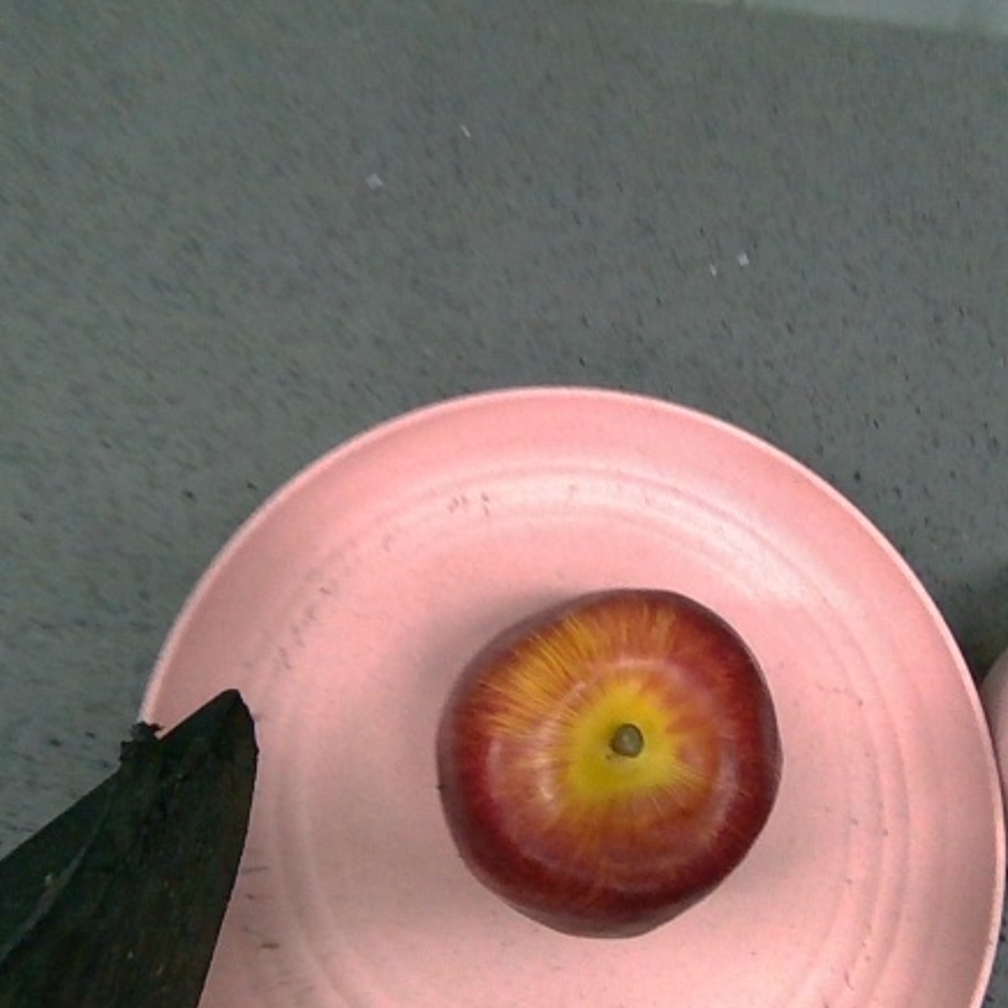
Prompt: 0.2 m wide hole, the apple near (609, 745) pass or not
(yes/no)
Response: Yes.

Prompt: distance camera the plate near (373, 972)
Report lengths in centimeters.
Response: I'd estimate 23.4 cm.

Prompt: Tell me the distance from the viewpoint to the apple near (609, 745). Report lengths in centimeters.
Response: Around 19.3 cm.

